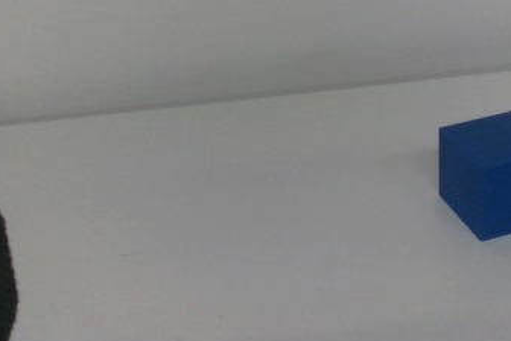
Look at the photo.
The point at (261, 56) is 19 mm above the table.
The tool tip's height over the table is 193 mm.
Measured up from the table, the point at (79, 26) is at 70 mm.
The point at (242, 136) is 0 mm above the table.
